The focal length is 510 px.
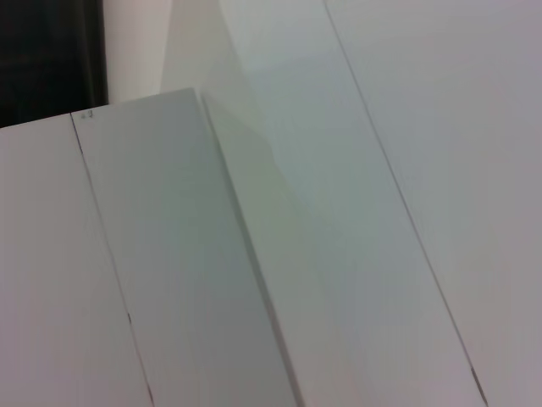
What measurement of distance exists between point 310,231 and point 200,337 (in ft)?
1.90

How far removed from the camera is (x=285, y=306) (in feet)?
4.32

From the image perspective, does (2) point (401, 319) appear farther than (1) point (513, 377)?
Yes

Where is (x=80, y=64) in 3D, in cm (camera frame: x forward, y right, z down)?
(392.3, -148.3, -107.7)

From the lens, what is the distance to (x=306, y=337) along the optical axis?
4.002 ft

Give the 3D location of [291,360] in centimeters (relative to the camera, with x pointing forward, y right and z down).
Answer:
(138.7, 4.1, 41.7)

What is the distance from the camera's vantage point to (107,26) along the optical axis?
10.090 feet

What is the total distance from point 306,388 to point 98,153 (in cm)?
88.2

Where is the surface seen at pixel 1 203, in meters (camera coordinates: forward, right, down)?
(1.433, -0.762, -0.006)

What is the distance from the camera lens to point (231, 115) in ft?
4.37

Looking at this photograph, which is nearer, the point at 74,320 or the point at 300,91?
the point at 300,91

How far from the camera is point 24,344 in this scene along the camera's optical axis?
1.35 metres

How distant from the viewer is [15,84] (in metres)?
4.09

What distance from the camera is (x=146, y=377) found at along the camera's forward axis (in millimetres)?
1375

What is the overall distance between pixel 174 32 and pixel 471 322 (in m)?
1.38

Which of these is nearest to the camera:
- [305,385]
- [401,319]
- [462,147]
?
[462,147]

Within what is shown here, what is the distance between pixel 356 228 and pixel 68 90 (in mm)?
4063

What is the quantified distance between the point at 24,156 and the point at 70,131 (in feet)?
0.48

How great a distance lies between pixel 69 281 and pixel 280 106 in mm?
820

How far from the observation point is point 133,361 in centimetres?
137.9

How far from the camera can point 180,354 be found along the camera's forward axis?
1.40 meters

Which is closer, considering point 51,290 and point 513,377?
point 513,377

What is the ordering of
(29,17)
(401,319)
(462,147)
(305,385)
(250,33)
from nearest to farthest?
(462,147), (401,319), (250,33), (305,385), (29,17)
